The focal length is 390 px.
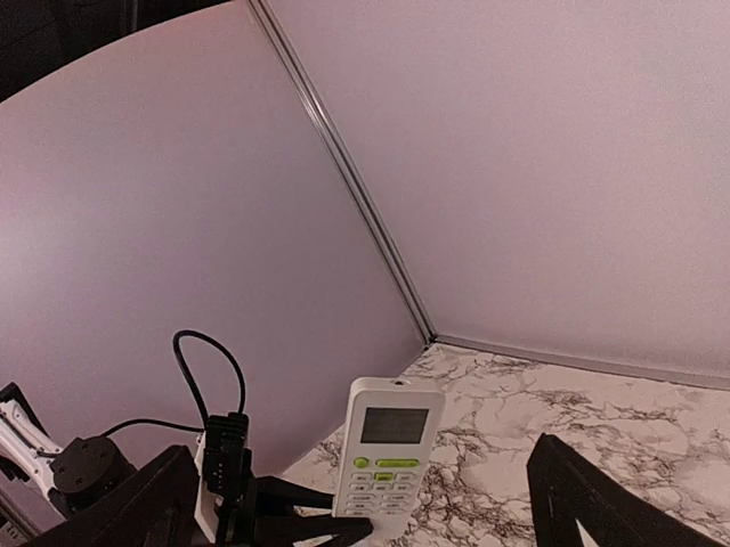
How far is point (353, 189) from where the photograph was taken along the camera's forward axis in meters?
0.885

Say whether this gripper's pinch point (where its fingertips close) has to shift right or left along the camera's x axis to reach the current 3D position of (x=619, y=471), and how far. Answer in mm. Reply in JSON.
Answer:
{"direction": "right", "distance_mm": 330}

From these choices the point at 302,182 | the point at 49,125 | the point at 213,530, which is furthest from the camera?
the point at 302,182

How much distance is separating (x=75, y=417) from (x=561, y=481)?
0.785 meters

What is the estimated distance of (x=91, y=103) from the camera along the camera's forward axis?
1.948ft

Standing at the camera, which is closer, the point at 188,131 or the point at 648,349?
the point at 648,349

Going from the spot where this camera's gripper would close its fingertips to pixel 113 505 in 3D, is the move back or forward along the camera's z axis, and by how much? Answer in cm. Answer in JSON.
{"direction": "back", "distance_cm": 3.4}

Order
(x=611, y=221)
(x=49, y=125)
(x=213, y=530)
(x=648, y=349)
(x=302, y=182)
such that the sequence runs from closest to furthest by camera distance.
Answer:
1. (x=213, y=530)
2. (x=611, y=221)
3. (x=648, y=349)
4. (x=49, y=125)
5. (x=302, y=182)

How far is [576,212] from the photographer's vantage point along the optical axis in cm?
49.9

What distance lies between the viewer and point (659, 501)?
0.301 meters

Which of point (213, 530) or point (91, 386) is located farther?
point (91, 386)

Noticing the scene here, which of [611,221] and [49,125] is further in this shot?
[49,125]

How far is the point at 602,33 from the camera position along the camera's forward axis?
1.084ft

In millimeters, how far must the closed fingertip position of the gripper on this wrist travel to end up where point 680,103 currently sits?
476

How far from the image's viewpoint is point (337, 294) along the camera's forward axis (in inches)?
34.06

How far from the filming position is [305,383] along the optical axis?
2.666 ft

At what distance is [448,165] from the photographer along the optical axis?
65.2cm

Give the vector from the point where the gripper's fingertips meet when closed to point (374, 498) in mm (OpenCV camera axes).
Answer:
(10, 96, 132)

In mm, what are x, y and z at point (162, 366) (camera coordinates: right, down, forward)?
(-363, 179, 663)

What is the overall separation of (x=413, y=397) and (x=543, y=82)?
1.456 feet

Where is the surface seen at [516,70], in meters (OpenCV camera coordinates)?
(0.215, -0.269, 0.451)

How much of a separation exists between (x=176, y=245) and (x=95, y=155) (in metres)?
0.241

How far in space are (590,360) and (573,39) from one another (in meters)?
0.512

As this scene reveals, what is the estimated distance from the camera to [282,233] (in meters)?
0.803

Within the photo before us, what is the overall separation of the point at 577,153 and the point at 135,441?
34.57 inches

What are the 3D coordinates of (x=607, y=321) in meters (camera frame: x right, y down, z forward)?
(0.404, 0.082, 0.541)

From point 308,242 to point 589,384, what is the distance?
61.1 cm
